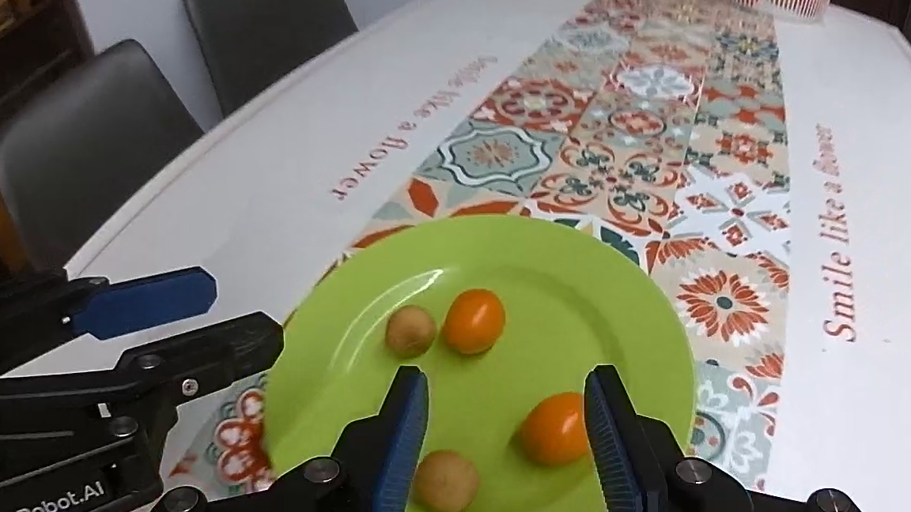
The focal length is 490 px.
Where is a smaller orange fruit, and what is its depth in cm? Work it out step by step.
Pixel: (474, 318)
Edges: (459, 352), (490, 291)
Size in the image = √((490 - 459)² + (352 - 291)²) = 68 px
True size ≈ 3.5 cm
Distance = focal length × true size / size in the image = 490 × 3.5 / 68 = 25.2 cm
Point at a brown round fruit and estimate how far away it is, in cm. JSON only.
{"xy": [444, 482], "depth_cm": 18.4}
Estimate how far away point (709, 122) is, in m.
0.413
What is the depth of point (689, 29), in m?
0.587
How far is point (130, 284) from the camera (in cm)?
13.3
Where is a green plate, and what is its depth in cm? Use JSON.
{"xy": [580, 307], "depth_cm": 26.5}
